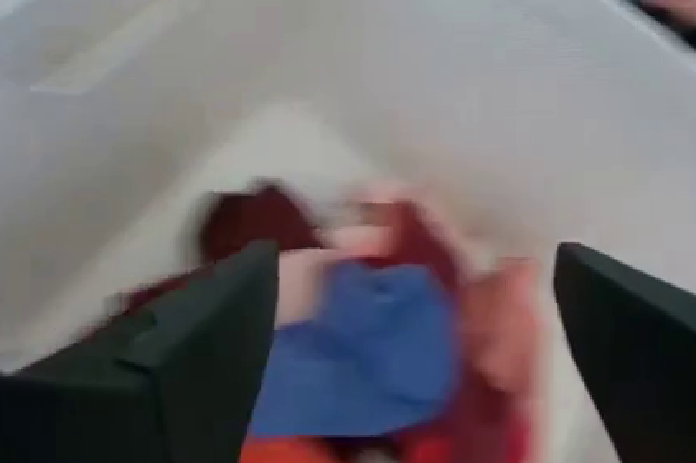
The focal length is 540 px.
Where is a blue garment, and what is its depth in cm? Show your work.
Pixel: (360, 376)
Endpoints: (351, 262), (354, 435)
Size in the image = √((354 − 351)² + (435 − 262)²) = 173 px
Physical size ≈ 8.3 cm
Depth = focal length × physical size ÷ size in the image = 540 × 8.3 ÷ 173 = 25.9 cm
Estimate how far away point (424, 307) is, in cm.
28.0
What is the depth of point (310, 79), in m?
0.390
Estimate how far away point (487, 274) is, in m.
0.367
